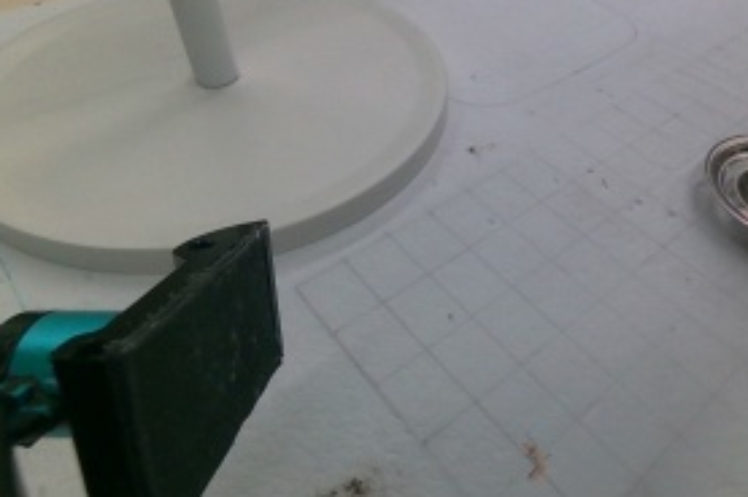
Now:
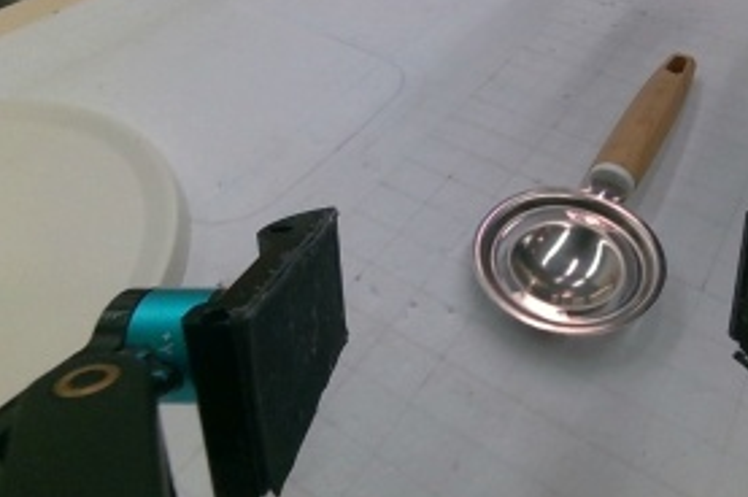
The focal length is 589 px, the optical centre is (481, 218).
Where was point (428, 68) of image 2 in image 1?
[659, 29]
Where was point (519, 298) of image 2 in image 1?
[746, 214]
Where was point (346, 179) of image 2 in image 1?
[583, 97]
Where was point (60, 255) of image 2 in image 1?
[353, 94]
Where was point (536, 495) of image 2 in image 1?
[746, 371]
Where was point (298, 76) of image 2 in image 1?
[542, 13]
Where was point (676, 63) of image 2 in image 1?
out of view
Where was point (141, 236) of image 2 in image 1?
[416, 95]
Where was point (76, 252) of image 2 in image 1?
[365, 95]
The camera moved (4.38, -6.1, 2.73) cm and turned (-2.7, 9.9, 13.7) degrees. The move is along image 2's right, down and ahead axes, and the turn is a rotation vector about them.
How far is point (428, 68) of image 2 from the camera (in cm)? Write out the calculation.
Match in image 1: (659, 29)
Lens distortion: small
Without the rotation = (659, 29) rotated by (2.7, -9.9, -13.7) degrees = (504, -20)
Parallax in y = -20 - 68 = -88 px
Pixels from centre = -20 - 218 = -238 px
Depth = (focal length × move down - pixels from centre × move ahead) / parallax = (589 × (-6.1) - (-238) × 2.73) / (-88) = (-3592.9 - (-649.74)) / (-88) = -2943.16 / (-88) = 33.4 cm
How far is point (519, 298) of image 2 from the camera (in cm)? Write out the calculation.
Match in image 1: (746, 214)
Lens distortion: small
Without the rotation = (746, 214) rotated by (2.7, -9.9, -13.7) degrees = (622, 140)
Parallax in y = 140 - 298 = -158 px
Pixels from centre = 140 - 218 = -78 px
Depth = (focal length × move down - pixels from centre × move ahead) / parallax = (589 × (-6.1) - (-78) × 2.73) / (-158) = (-3592.9 - (-212.94)) / (-158) = -3379.96 / (-158) = 21.4 cm
